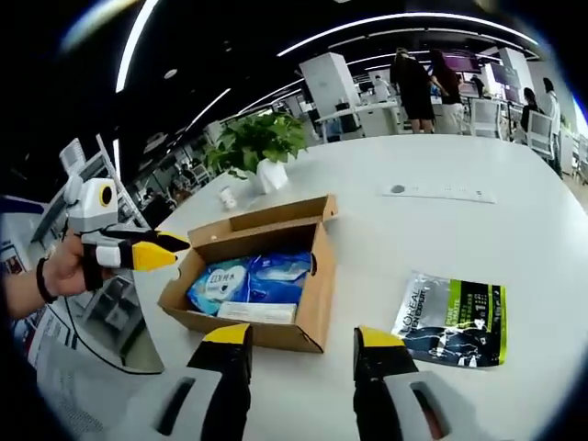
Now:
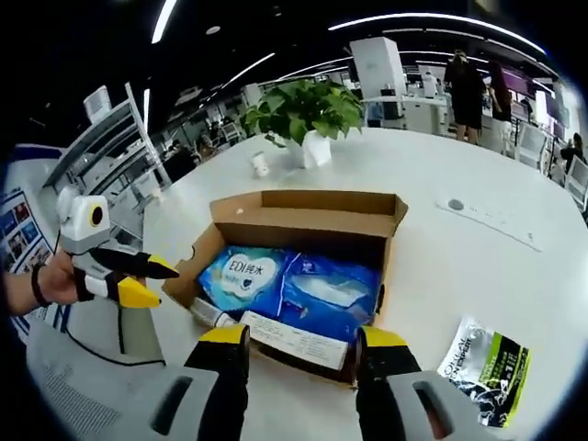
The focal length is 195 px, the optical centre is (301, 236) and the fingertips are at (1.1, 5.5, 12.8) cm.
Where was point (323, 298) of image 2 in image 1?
[277, 278]
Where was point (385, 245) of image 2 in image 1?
[315, 229]
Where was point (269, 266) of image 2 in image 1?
[239, 271]
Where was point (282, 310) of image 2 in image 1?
[250, 297]
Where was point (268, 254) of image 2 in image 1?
[238, 263]
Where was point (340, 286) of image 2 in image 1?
[290, 269]
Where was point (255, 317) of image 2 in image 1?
[229, 304]
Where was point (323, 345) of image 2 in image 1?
[278, 310]
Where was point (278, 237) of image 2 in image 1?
[243, 247]
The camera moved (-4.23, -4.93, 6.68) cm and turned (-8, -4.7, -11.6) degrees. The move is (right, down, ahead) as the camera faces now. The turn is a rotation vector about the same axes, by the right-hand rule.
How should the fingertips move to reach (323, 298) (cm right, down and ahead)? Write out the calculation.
Match in image 1: (277, 278)
Lens distortion: small
With the camera's turn undone = (277, 278) rotated by (8, 4.7, 11.6) degrees = (288, 246)
Shift in y = 246 - 298 = -52 px
Pixels from centre = 246 - 236 = 10 px
Depth = (focal length * move down - pixels from centre * move ahead) / shift = (195 * (-4.93) - 10 * 6.68) / (-52) = (-961.35 - 66.8) / (-52) = -1028.15 / (-52) = 19.8 cm
Right of the camera: about 2.3 cm
Down from the camera: about 6.6 cm
Offset = (right, down, depth) - fingertips = (2.3, 6.6, 19.8) - (1.1, 5.5, 12.8) = (1.2, 1.1, 7.0) cm
Between the fingers? no
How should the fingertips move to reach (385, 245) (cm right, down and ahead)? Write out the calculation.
Match in image 1: (315, 229)
Lens distortion: too large to triangulate
Estimated depth: about 19.9 cm
Right of the camera: about 9.1 cm
Down from the camera: about 1.0 cm
Offset = (right, down, depth) - fingertips = (9.1, 1.0, 19.9) - (1.1, 5.5, 12.8) = (8.0, -4.5, 7.1) cm
Between the fingers? no
